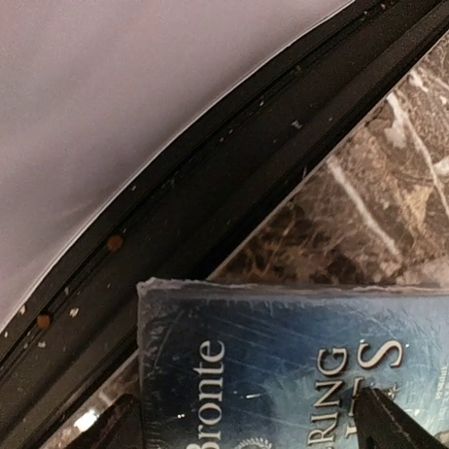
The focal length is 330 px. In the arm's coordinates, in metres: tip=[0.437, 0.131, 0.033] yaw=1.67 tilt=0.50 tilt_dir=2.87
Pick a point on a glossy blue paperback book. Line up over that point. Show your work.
Glossy blue paperback book: at (254, 369)
Spot straight below the gripper: (252, 411)
Offset right in the picture ≈ 0.000 m
Offset up in the picture ≈ 0.016 m
Picture right, in the arm's axes = (cos(yaw), sin(yaw)) = (cos(1.67), sin(1.67)) = (-0.099, 0.995)
Picture up, in the arm's axes = (-sin(yaw), cos(yaw)) = (-0.995, -0.099)
Move = offset right · picture right + offset up · picture up = 0.000 · (-0.099, 0.995) + 0.016 · (-0.995, -0.099) = (-0.016, -0.002) m
Goal = tip + move = (0.437, 0.131) + (-0.016, -0.002) = (0.421, 0.129) m
Distance to move = √((-0.016)² + (-0.002)²) = 0.016 m
Lined up before moving (within 0.02 m)? 0.016 < 0.02, so yes
